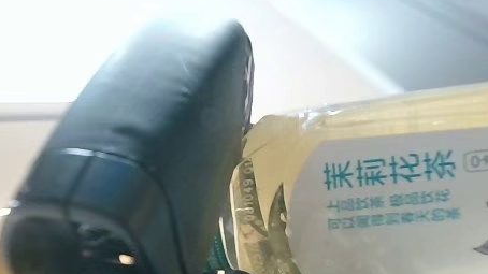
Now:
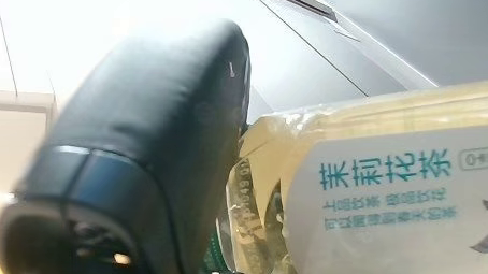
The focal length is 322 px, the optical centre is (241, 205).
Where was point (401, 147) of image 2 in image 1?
moved
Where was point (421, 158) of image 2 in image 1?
moved
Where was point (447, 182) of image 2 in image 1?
moved
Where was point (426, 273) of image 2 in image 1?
moved
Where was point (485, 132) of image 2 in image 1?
moved
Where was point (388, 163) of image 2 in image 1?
moved
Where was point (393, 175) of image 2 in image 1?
moved
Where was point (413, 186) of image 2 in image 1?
moved
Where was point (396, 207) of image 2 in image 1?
moved
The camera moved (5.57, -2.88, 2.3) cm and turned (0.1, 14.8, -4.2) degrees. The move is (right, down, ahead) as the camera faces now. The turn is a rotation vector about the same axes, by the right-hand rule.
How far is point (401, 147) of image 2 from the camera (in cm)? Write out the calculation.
Match in image 1: it moved, so can't triangulate
Depth by eye: about 7.9 cm
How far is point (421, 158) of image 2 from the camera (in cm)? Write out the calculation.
Match in image 1: it moved, so can't triangulate
Depth by eye: about 7.9 cm
